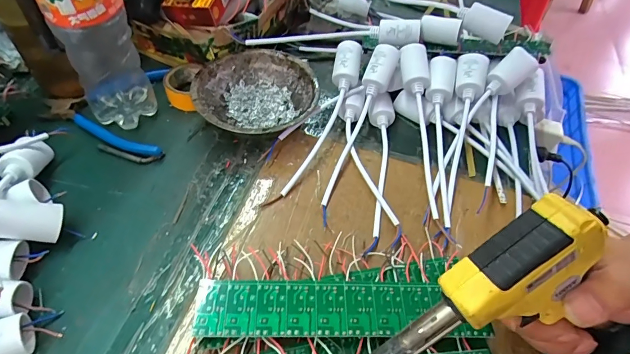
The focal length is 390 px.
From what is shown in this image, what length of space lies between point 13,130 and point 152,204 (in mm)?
179

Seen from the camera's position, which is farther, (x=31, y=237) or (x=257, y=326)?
(x=31, y=237)

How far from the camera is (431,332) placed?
0.680 feet

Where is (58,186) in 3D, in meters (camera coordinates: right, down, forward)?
(-0.233, 0.008, 0.354)

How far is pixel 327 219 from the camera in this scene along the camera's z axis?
34.8cm

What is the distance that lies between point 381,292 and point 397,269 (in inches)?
1.27

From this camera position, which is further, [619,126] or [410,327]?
[619,126]

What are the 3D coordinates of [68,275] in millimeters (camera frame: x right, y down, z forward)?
(-193, 77, 305)

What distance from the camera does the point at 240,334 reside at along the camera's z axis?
0.256 meters

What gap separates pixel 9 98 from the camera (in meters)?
0.407

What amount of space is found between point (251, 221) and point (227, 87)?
0.176 m

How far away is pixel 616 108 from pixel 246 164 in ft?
6.816

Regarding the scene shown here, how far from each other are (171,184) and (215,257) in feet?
0.355

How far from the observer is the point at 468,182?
0.392 metres

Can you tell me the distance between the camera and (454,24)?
0.427m

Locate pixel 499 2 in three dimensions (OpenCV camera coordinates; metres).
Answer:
(0.343, -0.325, 0.725)

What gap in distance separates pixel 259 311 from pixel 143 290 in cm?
10.2

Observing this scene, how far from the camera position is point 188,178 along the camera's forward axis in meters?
0.371

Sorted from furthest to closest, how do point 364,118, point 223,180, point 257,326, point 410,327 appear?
point 364,118 > point 223,180 > point 257,326 > point 410,327

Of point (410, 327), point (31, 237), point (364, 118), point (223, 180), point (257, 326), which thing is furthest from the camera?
point (364, 118)

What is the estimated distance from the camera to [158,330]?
284 millimetres

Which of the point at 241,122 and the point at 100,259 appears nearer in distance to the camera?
the point at 100,259

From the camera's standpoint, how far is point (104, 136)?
1.258ft
